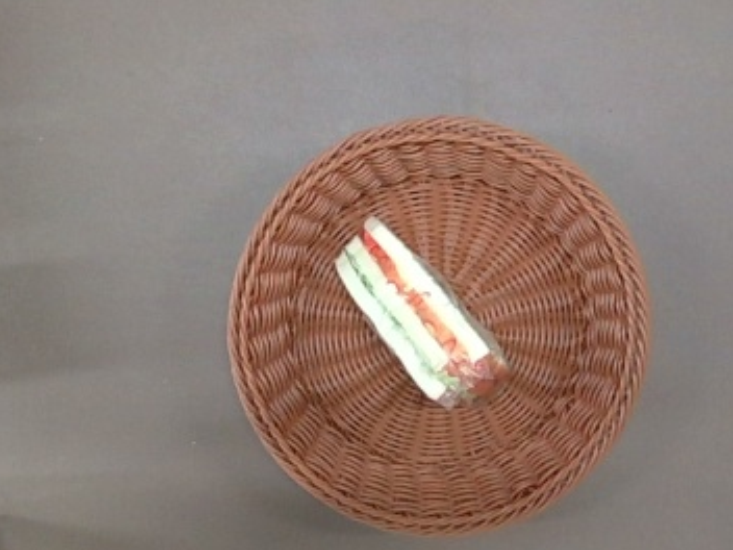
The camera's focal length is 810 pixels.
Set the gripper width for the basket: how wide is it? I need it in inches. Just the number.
11.6
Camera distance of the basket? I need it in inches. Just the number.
23.2
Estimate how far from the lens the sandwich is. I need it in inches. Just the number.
20.2
